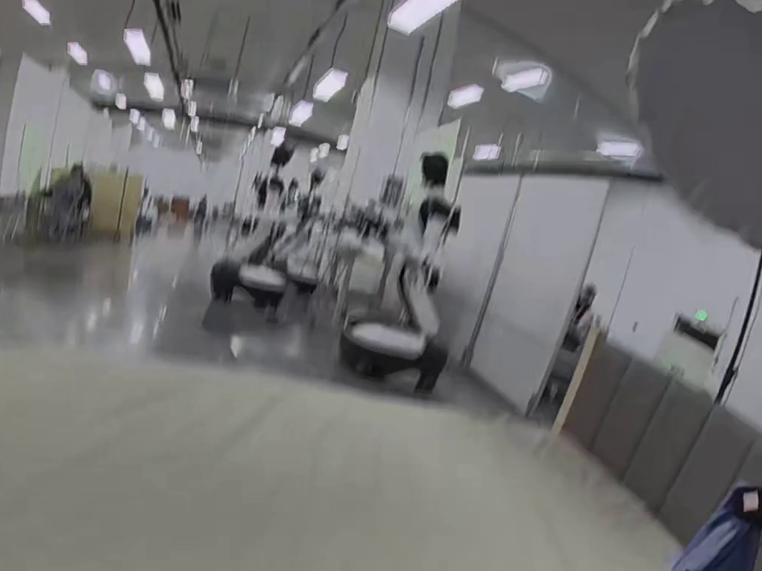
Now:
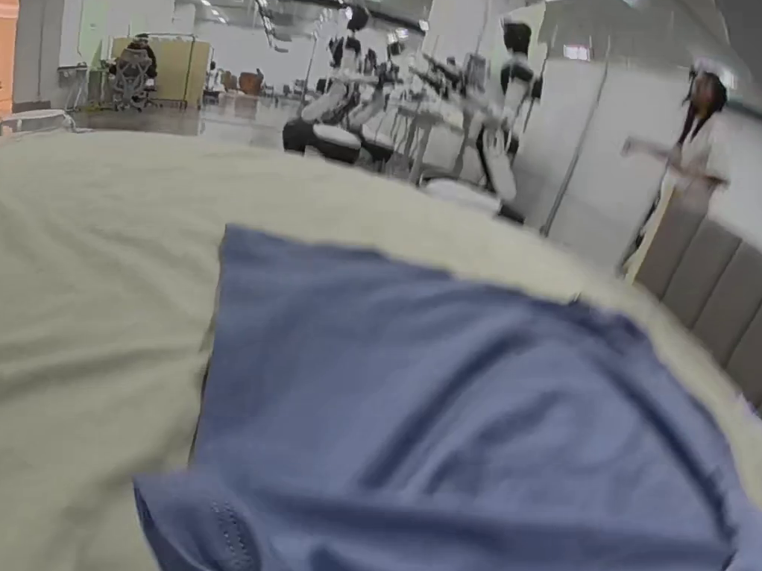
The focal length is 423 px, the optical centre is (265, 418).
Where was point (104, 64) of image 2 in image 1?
[41, 192]
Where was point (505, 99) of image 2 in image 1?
[424, 237]
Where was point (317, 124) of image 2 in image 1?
[245, 265]
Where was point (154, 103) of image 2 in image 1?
[88, 235]
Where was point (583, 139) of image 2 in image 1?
[500, 257]
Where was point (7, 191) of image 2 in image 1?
out of view
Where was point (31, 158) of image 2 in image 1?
out of view
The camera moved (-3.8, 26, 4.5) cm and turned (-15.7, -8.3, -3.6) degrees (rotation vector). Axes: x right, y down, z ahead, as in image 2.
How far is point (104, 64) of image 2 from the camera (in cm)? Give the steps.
Same point in image 1: (41, 192)
Lens distortion: too large to triangulate
Depth by eye ≈ 507.2 cm
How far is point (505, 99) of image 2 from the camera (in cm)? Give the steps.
Same point in image 1: (424, 237)
Lens distortion: too large to triangulate
Depth by eye ≈ 174.5 cm
